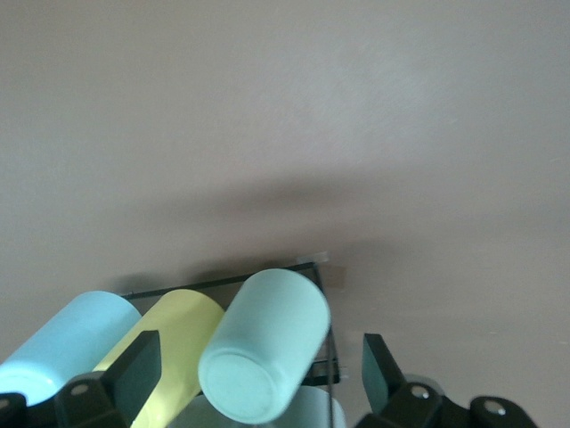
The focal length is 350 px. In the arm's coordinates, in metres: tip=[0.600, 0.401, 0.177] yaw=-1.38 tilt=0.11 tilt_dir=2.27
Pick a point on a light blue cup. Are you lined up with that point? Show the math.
Light blue cup: pixel (256, 360)
Spot straight below the gripper: (282, 280)
Gap right in the image ≈ -0.009 m
Gap up in the image ≈ -0.025 m
Image right, in the arm's axes = (cos(yaw), sin(yaw)) = (cos(-1.38), sin(-1.38)) = (0.190, -0.982)
Image up, in the arm's axes = (-sin(yaw), cos(yaw)) = (0.982, 0.190)
Move = gap right × image right + gap up × image up = -0.009 × (0.190, -0.982) + (-0.025) × (0.982, 0.190) = (-0.026, 0.004) m
Goal = tip + move = (0.600, 0.401) + (-0.026, 0.004) = (0.574, 0.405) m
Length of the move = √((-0.026)² + 0.004²) = 0.026 m
Lined up (within 0.02 m)? 0.026 ≥ 0.02, so no
